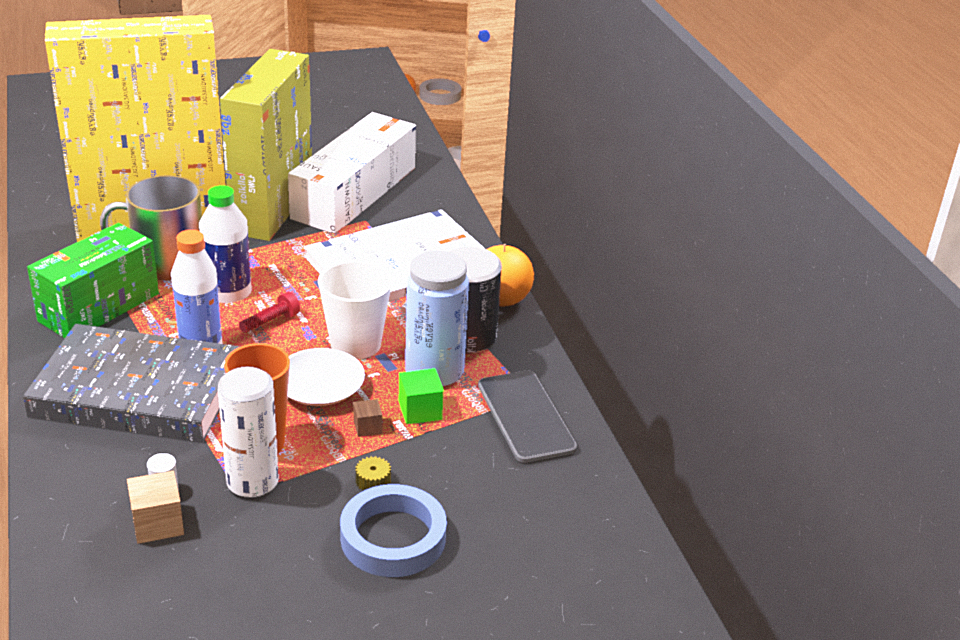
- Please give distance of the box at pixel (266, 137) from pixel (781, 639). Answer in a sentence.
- It's about 0.91 m.
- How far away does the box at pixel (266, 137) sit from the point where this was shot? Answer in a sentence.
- The depth is 1.62 m.
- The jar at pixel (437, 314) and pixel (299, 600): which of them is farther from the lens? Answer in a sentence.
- The farther one is the jar at pixel (437, 314).
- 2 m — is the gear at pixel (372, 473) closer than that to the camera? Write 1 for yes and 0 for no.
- 1
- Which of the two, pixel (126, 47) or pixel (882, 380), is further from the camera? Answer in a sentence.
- The farther one is pixel (126, 47).
